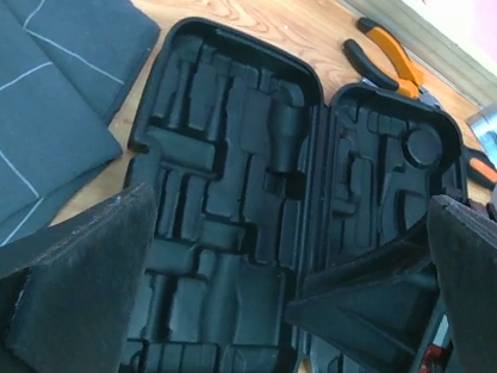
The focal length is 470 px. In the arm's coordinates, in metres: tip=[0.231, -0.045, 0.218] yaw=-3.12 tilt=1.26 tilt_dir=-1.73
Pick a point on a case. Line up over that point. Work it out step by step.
Case: at (293, 199)
Spot straight below the gripper: (155, 251)
Offset right in the image: about 0.104 m
Offset up in the image: about 0.049 m
Image right, in the arm's axes = (cos(yaw), sin(yaw)) = (cos(-3.12), sin(-3.12)) = (-1.000, -0.022)
Image up, in the arm's axes = (-sin(yaw), cos(yaw)) = (0.022, -1.000)
Move = offset right * image right + offset up * image up = 0.104 * (-1.000, -0.022) + 0.049 * (0.022, -1.000) = (-0.103, -0.051) m
New position = tip + move = (0.231, -0.045) + (-0.103, -0.051) = (0.128, -0.096) m
Distance to move = sqrt((-0.103)^2 + (-0.051)^2) = 0.115 m
Lined up before the move (within 0.02 m)? 0.115 >= 0.02, so no
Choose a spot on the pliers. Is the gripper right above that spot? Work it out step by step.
Pliers: at (408, 84)
Spot straight below the gripper: (155, 251)
Offset right in the image: about 0.231 m
Offset up in the image: about 0.183 m
Image right, in the arm's axes = (cos(yaw), sin(yaw)) = (cos(-3.12), sin(-3.12)) = (-1.000, -0.022)
Image up, in the arm's axes = (-sin(yaw), cos(yaw)) = (0.022, -1.000)
Move = offset right * image right + offset up * image up = 0.231 * (-1.000, -0.022) + 0.183 * (0.022, -1.000) = (-0.227, -0.188) m
New position = tip + move = (0.231, -0.045) + (-0.227, -0.188) = (0.004, -0.233) m
Distance to move = sqrt((-0.227)^2 + (-0.188)^2) = 0.295 m
Lined up (within 0.02 m)? 0.295 >= 0.02, so no
